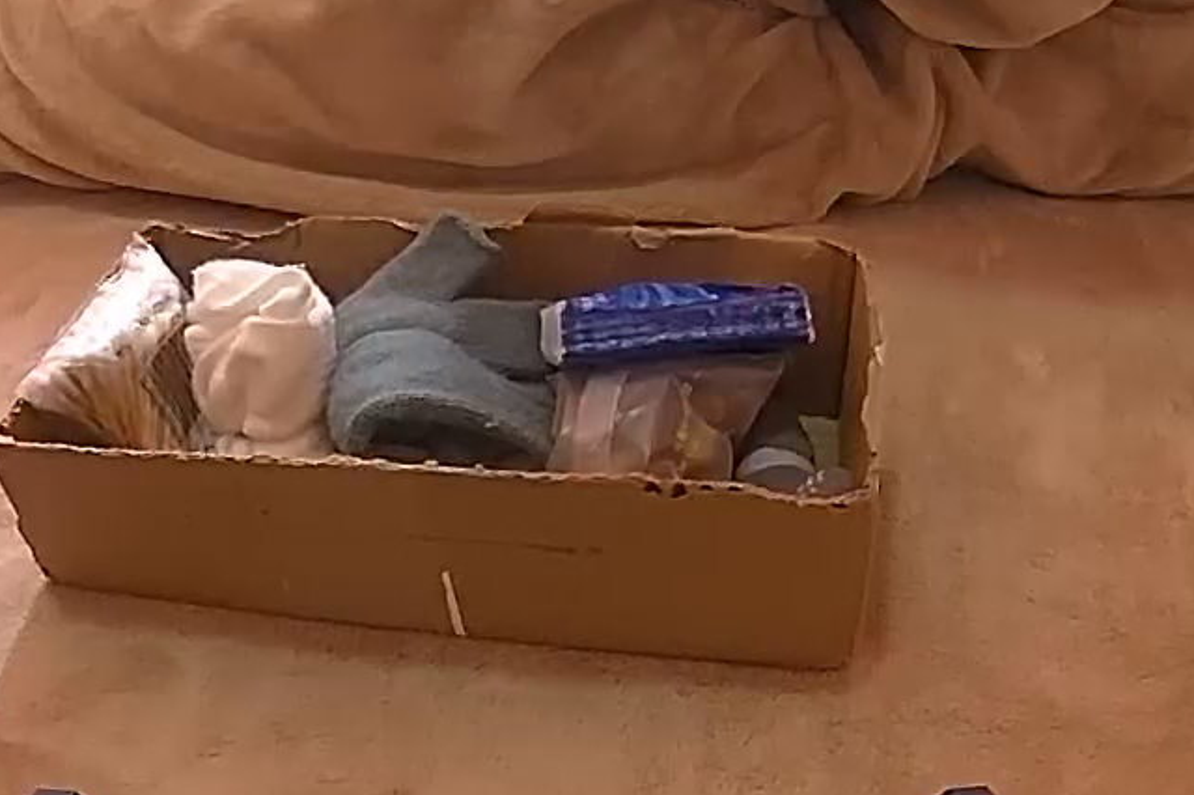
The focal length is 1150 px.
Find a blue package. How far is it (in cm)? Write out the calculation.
Pixel: (680, 320)
Opposite edges: (542, 332), (810, 311)
Size in pixels = sqrt((810 - 542)^2 + (332 - 311)^2) = 269 px
Real size: about 7.7 cm
Distance = focal length * real size / size in pixels = 1150 * 7.7 / 269 = 32.9 cm
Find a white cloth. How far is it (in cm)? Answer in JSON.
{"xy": [260, 355], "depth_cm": 32.2}
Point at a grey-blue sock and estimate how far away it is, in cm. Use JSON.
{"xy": [437, 364], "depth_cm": 32.2}
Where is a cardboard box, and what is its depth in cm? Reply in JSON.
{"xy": [452, 568], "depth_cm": 30.7}
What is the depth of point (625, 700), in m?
0.307
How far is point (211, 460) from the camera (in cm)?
29.4
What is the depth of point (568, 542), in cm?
29.0
